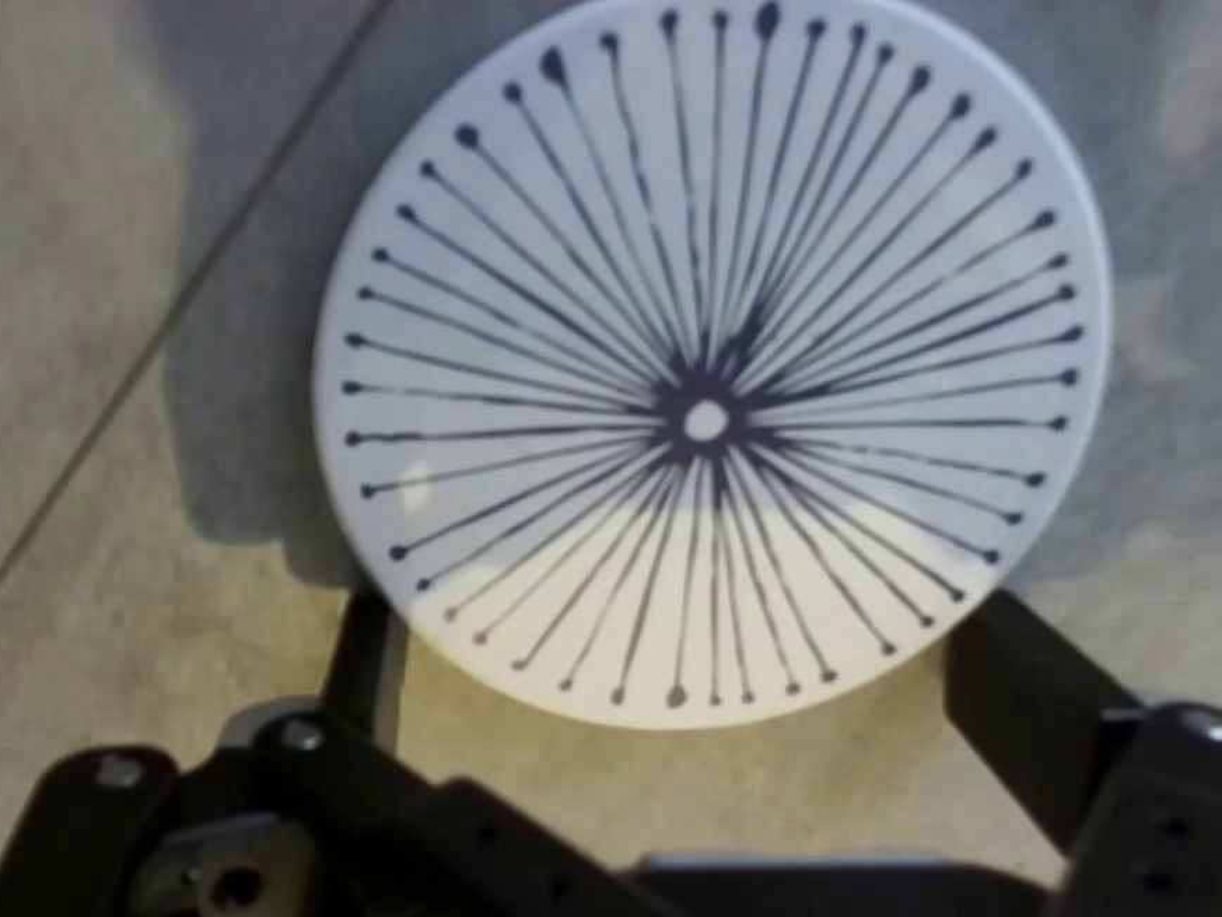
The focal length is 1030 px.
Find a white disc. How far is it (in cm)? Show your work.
Location: (711, 367)
Endpoints: (314, 364), (1107, 364)
Size in pixels = 1107 - 314 = 793 px
True size ≈ 10.0 cm
Distance from the camera = focal length × true size / size in pixels = 1030 × 10.0 / 793 = 13.0 cm
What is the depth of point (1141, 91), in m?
0.125
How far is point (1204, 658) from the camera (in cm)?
16.2
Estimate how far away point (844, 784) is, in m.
0.172
